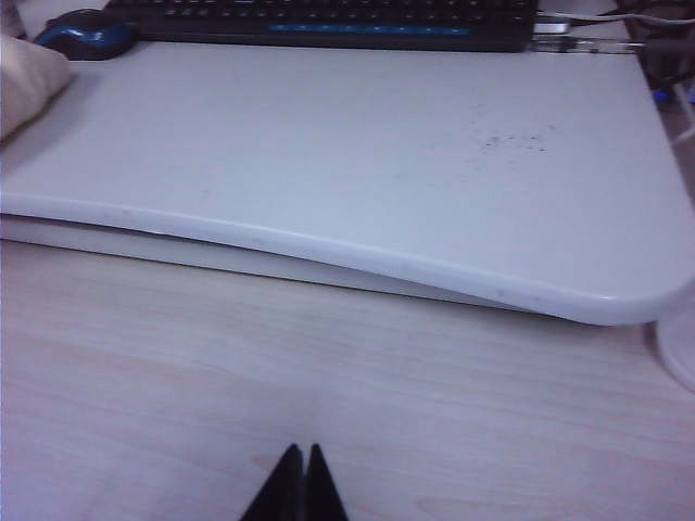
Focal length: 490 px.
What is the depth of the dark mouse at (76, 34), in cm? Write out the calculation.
Physical size ≈ 8.8 cm
Edges: (38, 34), (135, 34)
Apparent size = 135 - 38 = 97 px
Distance from the camera = focal length × physical size / apparent size = 490 × 8.8 / 97 = 44.5 cm
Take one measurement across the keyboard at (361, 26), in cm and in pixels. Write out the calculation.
Physical size ≈ 37.2 cm
Edges: (136, 26), (532, 26)
Apparent size = 532 - 136 = 396 px
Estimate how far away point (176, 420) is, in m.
0.245
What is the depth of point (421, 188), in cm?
27.7
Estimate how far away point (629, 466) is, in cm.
20.8
